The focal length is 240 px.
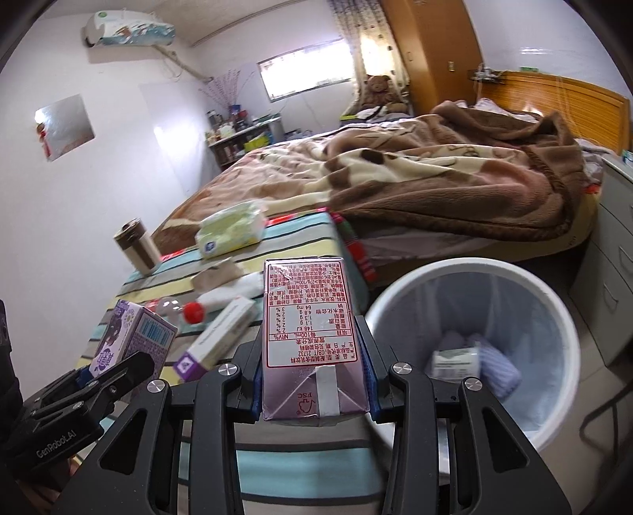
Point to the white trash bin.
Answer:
(554, 301)

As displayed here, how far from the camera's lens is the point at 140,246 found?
452 millimetres

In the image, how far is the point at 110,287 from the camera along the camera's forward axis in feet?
3.51

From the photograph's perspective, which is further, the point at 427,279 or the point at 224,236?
the point at 224,236

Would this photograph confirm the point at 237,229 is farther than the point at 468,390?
Yes

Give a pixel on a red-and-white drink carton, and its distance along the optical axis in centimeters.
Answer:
[308,329], 8.8 centimeters

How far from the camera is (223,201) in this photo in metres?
0.86

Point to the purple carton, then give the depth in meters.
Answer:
[130,337], 0.120 meters

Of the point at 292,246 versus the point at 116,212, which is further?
the point at 116,212

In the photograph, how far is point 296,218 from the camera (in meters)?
0.49

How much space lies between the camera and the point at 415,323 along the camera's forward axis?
0.29 m

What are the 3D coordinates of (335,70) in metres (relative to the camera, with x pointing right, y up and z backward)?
(0.265, 2.031, -1.978)

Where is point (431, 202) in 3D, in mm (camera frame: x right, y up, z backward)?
(258, 128, -464)

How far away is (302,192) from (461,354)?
63.1cm

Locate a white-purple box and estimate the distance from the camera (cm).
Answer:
(221, 337), 26.3 cm

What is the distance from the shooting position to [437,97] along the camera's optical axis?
1373 millimetres

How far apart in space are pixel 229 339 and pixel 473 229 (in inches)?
20.08

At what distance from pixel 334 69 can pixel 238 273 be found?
2649mm

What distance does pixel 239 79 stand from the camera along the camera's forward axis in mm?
2073

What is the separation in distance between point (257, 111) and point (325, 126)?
0.79 m

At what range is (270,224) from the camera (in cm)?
50.5
